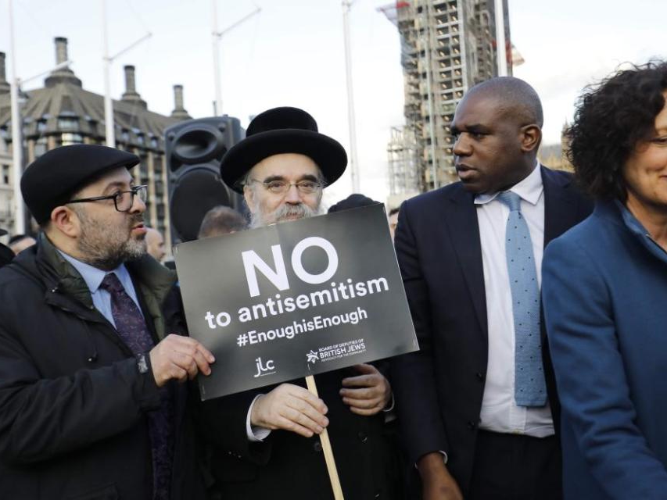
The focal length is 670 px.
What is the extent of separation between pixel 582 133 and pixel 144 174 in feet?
252

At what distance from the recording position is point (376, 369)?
2.36 metres

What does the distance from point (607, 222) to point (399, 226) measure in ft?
2.85

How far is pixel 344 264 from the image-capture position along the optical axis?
211cm

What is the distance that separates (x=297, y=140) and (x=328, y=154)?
14 cm

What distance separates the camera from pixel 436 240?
2.34 metres

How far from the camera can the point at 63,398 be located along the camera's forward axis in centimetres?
190

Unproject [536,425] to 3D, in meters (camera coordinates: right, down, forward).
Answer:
(0.66, 0.57, 2.17)

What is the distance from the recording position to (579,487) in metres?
1.76

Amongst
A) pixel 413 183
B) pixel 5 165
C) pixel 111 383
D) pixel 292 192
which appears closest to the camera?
pixel 111 383

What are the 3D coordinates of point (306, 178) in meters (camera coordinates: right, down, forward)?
(-0.10, -0.27, 2.51)

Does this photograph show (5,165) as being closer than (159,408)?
No

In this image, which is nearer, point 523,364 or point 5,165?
point 523,364

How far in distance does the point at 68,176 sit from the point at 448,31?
27121 mm

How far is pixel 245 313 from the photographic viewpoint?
6.72ft

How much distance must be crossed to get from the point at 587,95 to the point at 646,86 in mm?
177

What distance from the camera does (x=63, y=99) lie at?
65.4 m

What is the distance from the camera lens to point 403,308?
208cm

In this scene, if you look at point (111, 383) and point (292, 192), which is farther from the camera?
point (292, 192)

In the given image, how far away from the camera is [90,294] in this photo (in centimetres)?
219

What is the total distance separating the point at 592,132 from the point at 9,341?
68.9 inches

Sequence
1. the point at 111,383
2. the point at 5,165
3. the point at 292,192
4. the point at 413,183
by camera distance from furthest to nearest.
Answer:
the point at 5,165, the point at 413,183, the point at 292,192, the point at 111,383

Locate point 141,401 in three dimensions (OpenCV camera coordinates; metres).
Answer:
(-0.55, 0.44, 1.94)
